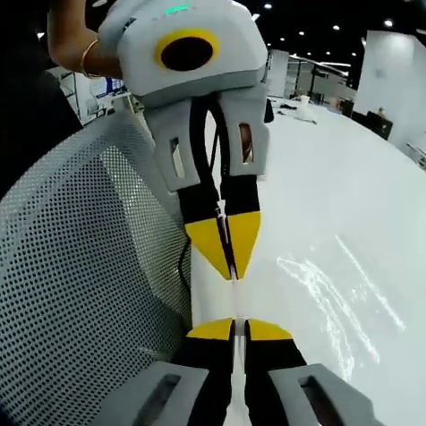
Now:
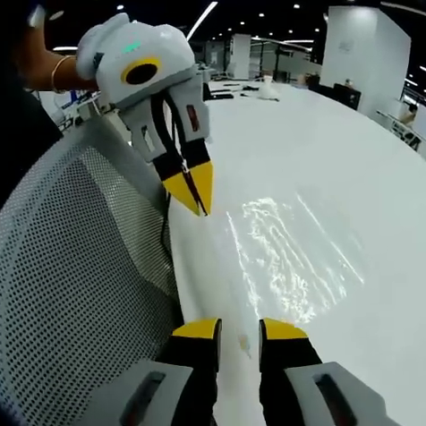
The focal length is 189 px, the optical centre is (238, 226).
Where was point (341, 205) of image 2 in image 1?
[376, 249]
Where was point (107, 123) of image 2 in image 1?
[136, 122]
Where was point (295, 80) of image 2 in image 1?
[328, 104]
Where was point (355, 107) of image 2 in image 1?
[386, 138]
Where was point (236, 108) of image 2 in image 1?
[273, 126]
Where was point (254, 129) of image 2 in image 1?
[292, 151]
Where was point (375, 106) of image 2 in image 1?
[406, 138]
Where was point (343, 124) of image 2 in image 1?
[377, 157]
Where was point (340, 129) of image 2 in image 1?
[375, 161]
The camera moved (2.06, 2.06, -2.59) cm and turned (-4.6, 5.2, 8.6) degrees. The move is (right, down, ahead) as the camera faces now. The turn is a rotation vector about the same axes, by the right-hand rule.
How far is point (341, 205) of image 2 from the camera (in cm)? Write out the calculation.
Same point in image 1: (376, 249)
Lens distortion: too large to triangulate
Depth ≈ 27.4 cm
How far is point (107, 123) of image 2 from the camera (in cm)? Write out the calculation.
Same point in image 1: (136, 122)
Lens distortion: too large to triangulate
Depth ≈ 18.5 cm
